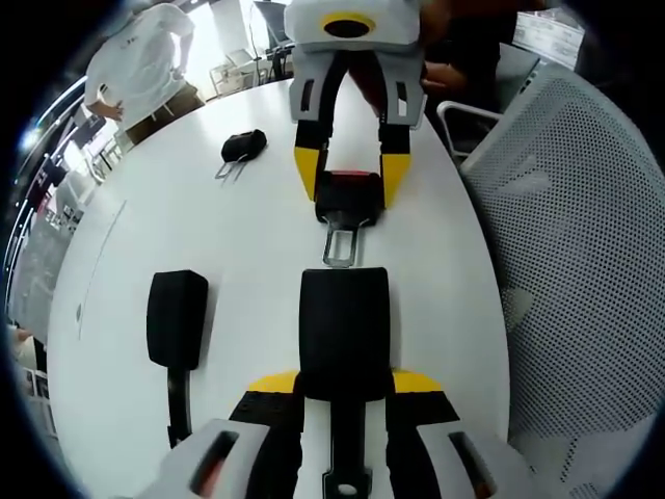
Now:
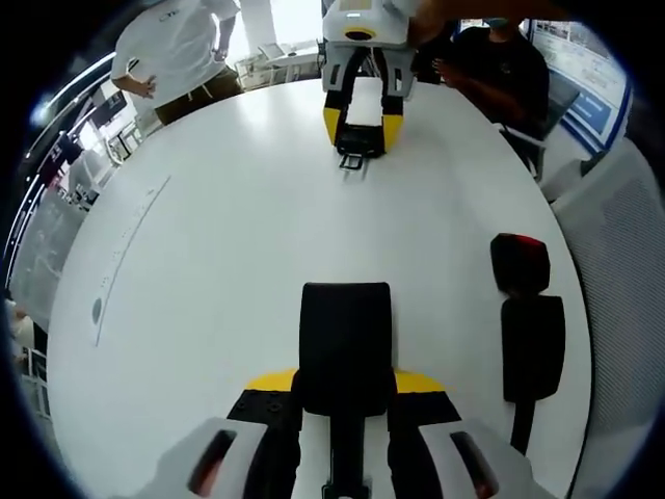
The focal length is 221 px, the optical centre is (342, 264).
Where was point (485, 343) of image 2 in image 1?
[288, 325]
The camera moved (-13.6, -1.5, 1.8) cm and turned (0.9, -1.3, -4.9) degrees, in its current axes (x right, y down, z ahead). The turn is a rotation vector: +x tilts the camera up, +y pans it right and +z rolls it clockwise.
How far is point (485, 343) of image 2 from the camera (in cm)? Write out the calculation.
In image 1: (288, 325)
Lens distortion: too large to triangulate
Depth by eye ~ 12.3 cm
